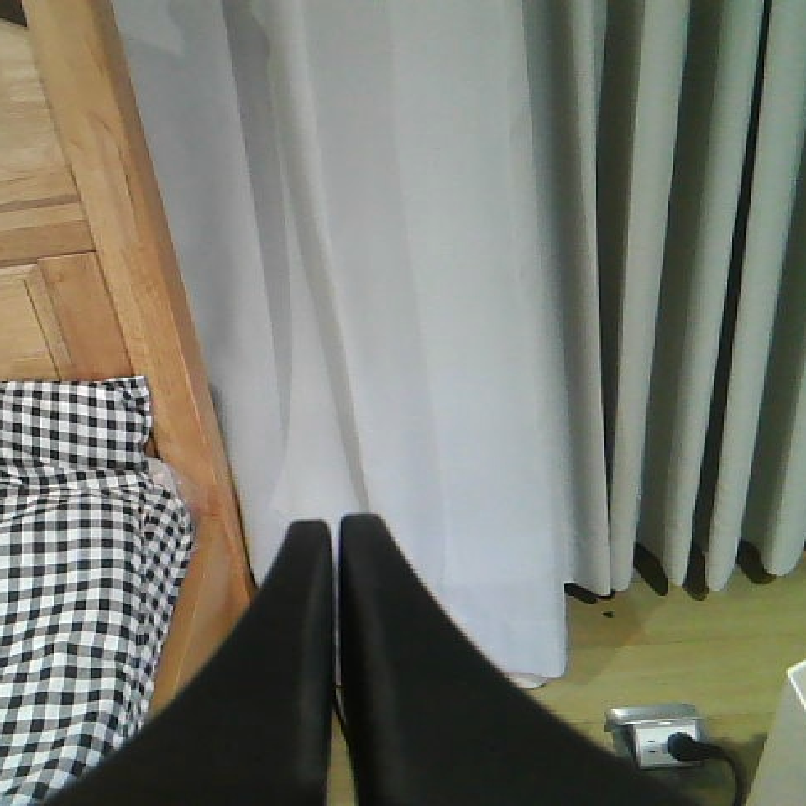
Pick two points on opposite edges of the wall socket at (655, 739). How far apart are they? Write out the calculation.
Physical span ~ 8.5 cm
Edges: (653, 706), (657, 766)
Apparent span = sqrt((657 - 653)**2 + (766 - 706)**2) = 60 px
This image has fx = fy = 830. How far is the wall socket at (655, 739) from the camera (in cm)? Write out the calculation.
Depth = focal length * physical span / apparent span = 830 * 8.5 / 60 = 117.6 cm
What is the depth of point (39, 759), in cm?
60.2
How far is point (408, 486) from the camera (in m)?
1.020
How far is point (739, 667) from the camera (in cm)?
119.7
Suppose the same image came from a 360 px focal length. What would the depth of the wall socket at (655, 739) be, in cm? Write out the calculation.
Depth = focal length * physical span / apparent span = 360 * 8.5 / 60 = 51.0 cm
